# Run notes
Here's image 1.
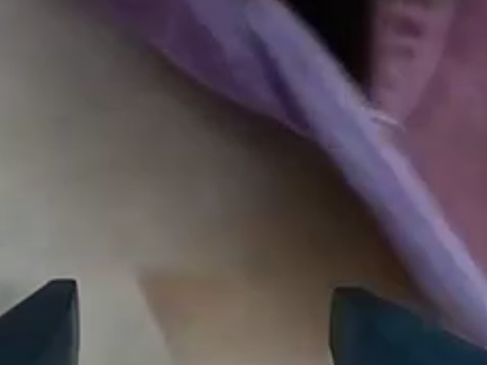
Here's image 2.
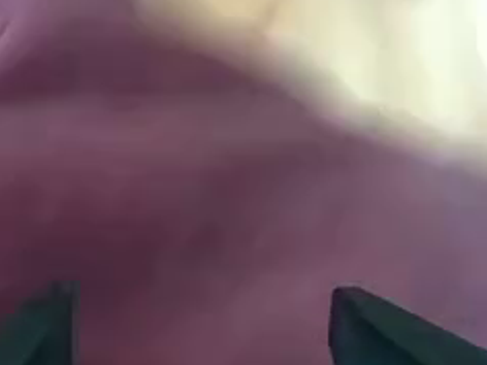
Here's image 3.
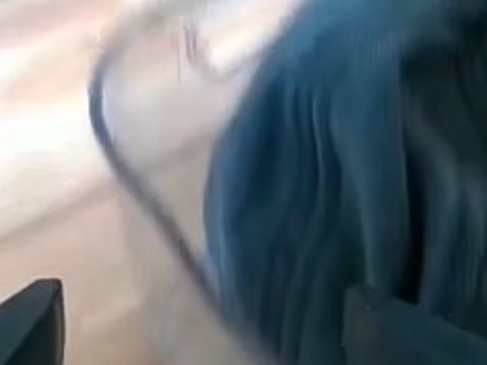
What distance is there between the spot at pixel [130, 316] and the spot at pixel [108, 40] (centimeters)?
12.7 centimeters
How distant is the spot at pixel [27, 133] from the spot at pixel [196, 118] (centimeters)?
6.6 centimeters
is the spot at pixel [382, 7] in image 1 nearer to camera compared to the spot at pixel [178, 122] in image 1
No
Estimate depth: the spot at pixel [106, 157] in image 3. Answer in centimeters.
24.1 centimeters
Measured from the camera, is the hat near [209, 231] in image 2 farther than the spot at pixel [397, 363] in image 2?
Yes
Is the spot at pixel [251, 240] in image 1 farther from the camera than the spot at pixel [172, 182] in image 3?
No
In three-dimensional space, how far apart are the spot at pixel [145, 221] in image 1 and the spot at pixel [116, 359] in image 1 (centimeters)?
2.8 centimeters
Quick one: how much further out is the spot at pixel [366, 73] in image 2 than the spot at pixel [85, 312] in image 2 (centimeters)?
10.8 centimeters
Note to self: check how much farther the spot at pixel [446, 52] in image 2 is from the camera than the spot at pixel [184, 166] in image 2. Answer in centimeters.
10.8 centimeters
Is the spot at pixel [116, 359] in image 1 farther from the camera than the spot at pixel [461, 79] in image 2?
No
